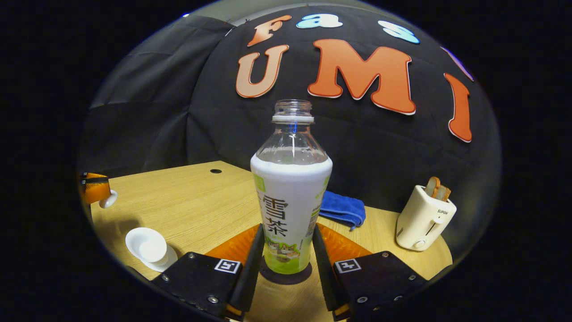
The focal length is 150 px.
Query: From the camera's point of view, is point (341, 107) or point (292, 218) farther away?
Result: point (341, 107)
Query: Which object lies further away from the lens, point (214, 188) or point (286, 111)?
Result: point (214, 188)
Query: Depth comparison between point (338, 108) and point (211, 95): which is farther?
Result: point (211, 95)
